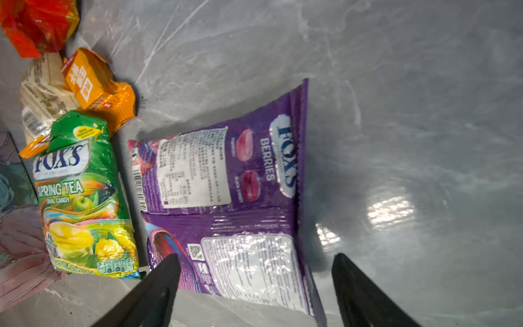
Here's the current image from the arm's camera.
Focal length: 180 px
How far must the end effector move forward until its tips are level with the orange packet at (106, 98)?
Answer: 0.111 metres from the fingertips.
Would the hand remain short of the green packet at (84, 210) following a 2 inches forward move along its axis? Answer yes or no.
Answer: yes
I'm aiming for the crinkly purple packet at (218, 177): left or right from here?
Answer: Left, judging by the image.
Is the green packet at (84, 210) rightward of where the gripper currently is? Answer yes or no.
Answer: no
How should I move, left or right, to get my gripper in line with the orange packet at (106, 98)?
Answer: Looks like left.
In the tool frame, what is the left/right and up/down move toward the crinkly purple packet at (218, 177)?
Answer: Go 0.021 metres to the left and 0.028 metres up.
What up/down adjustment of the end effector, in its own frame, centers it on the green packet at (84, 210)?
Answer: In gripper coordinates, the vertical correction needed to align with the green packet at (84, 210) is 0.032 metres down.
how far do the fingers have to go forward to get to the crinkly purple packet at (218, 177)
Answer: Approx. 0.033 metres.
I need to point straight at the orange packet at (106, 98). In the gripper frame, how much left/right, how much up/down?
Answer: In the gripper's frame, pointing the fingers straight at the orange packet at (106, 98) calls for a shift of 0.132 metres to the left and 0.058 metres up.
